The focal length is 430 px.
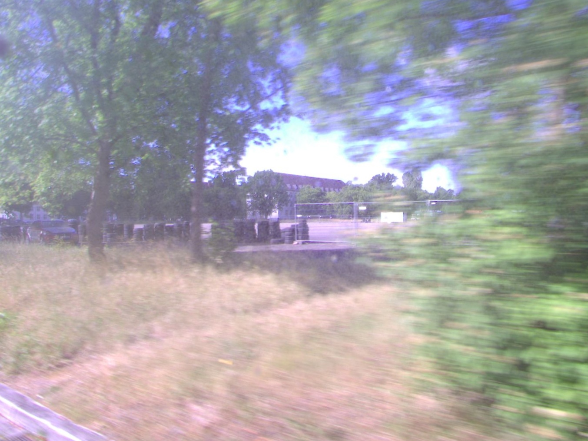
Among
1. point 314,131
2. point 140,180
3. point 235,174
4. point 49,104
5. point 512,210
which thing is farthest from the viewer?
point 140,180

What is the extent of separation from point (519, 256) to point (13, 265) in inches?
416

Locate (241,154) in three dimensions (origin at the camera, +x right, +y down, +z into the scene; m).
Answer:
(-1.08, -1.34, 9.05)

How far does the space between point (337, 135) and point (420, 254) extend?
0.92 m

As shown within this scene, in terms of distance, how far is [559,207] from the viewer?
5.80 feet

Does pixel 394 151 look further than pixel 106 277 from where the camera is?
No

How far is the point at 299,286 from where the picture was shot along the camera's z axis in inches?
264

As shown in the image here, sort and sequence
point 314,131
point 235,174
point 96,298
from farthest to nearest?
point 235,174, point 96,298, point 314,131

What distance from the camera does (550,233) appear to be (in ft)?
7.11

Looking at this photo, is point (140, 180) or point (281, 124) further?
point (140, 180)

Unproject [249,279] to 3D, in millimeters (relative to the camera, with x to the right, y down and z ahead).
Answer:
(-713, 918, 6991)

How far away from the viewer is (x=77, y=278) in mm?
8297

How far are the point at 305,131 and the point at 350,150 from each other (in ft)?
1.04

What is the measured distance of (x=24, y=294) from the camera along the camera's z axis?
6918 millimetres

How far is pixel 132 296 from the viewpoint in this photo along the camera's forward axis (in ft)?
22.6

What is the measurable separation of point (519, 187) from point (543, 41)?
2.76 feet

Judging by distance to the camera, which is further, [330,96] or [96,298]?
[96,298]

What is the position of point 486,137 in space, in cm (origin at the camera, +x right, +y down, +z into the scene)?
(97, -40, 209)

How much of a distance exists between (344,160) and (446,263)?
2.96ft

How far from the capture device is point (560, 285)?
9.23 ft

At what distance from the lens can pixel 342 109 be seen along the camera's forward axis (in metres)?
2.95

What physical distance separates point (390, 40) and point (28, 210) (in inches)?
1077

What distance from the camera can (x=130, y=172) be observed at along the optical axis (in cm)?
1317
